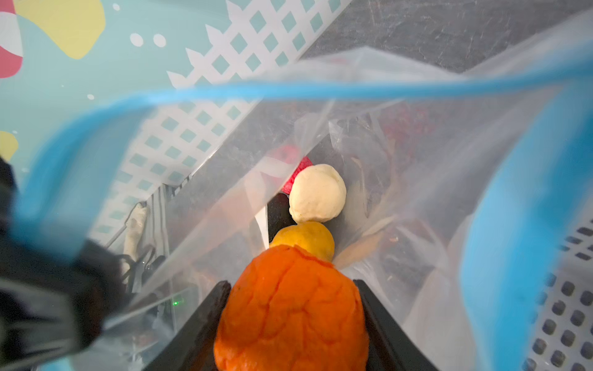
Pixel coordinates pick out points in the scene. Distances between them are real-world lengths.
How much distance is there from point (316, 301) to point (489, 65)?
345mm

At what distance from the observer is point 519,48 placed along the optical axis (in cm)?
24.5

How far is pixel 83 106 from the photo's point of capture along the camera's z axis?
0.408m

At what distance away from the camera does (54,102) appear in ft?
1.265

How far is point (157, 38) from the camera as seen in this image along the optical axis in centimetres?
39.9

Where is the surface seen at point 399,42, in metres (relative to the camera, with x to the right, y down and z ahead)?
(0.178, -0.208, 0.342)

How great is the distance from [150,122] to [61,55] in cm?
16.3

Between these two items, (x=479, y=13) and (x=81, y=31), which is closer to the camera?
(x=479, y=13)

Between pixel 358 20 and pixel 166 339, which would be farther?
pixel 358 20

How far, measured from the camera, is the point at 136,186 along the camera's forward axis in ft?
1.824

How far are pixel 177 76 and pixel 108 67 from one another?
115 millimetres

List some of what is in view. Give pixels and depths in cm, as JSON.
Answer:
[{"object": "orange food", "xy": [290, 308], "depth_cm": 7.3}]

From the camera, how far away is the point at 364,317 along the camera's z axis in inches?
3.13

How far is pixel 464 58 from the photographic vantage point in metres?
0.275

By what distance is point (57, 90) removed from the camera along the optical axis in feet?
1.240

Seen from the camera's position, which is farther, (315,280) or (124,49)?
(124,49)

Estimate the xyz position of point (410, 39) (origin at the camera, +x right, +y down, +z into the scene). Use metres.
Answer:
(0.191, -0.206, 0.331)

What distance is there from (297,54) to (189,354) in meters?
0.601
